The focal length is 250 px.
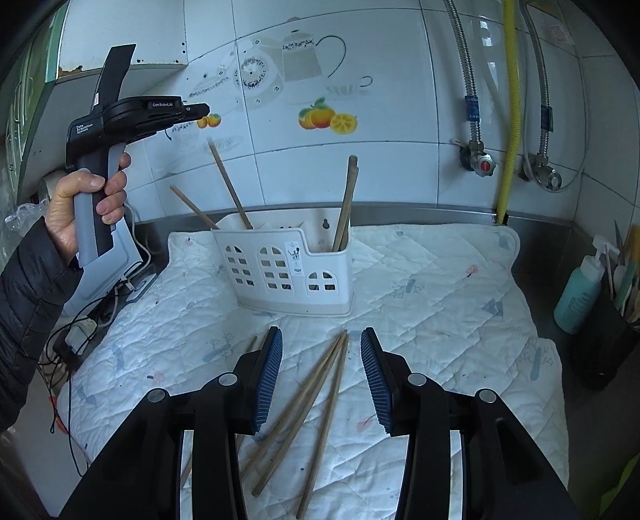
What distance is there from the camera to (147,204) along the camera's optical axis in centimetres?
57.2

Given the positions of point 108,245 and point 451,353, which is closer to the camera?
point 108,245

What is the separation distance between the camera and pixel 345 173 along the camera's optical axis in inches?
15.92

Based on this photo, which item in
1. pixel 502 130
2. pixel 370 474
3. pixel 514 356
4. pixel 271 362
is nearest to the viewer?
pixel 271 362

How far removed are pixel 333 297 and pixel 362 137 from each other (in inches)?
10.37

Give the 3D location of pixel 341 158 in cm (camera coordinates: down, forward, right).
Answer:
(-19.4, 39.0, 3.9)

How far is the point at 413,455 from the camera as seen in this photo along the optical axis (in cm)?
4.7

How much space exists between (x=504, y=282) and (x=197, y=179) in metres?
0.668

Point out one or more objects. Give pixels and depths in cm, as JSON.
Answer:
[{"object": "quilted mat", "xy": [440, 312], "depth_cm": 33.0}]

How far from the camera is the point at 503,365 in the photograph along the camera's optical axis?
22.7cm

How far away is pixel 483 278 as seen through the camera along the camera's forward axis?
0.367 m

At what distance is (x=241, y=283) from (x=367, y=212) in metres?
0.244

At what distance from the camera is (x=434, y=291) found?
368 millimetres

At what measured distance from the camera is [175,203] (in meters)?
0.544

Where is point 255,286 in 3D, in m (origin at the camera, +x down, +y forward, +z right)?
(0.022, 0.364, -0.096)

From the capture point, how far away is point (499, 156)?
0.974ft

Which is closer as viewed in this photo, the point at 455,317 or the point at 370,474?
the point at 370,474

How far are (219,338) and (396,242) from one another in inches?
12.96
